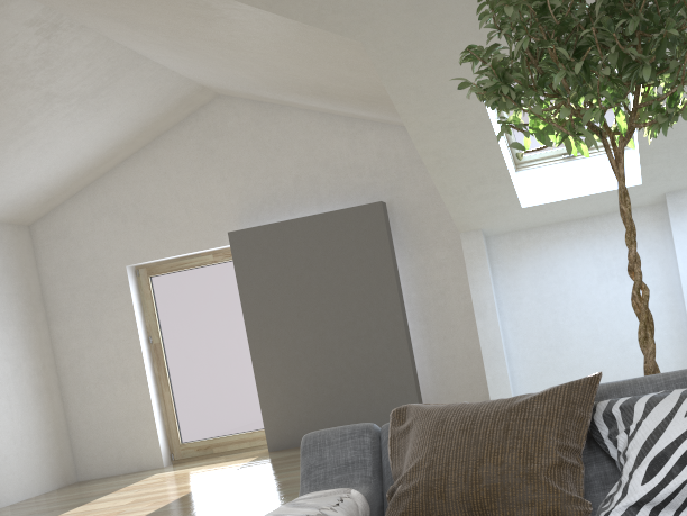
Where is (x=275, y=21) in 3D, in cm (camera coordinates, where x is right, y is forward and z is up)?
(-40, 644, 145)

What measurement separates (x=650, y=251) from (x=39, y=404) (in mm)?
6355

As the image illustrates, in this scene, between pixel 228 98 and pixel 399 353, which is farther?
pixel 228 98

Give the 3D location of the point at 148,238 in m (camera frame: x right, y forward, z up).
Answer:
(-2.01, 10.88, 0.18)

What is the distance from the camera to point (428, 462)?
7.50 feet

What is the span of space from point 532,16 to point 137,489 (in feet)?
23.5

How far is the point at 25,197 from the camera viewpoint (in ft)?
34.6

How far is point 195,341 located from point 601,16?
876 cm

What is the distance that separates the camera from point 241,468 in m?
9.03

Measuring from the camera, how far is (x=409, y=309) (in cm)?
1010

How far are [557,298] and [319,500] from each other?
6.93 meters

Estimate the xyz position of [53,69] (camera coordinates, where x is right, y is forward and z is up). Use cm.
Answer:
(-229, 856, 149)

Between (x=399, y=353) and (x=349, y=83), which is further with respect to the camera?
(x=399, y=353)

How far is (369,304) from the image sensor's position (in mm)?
9884

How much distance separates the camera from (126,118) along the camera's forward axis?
33.1ft

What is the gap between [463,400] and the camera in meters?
9.91

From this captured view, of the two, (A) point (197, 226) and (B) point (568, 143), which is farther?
(A) point (197, 226)

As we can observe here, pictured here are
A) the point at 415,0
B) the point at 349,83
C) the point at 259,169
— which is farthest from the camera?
the point at 259,169

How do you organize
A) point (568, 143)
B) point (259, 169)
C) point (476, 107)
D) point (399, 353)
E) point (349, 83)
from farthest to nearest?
point (259, 169) > point (399, 353) > point (349, 83) > point (476, 107) > point (568, 143)

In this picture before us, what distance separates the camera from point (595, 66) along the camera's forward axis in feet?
8.60

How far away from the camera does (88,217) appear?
11078mm

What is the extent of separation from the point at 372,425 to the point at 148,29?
5.77 metres

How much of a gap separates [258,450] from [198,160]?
308cm
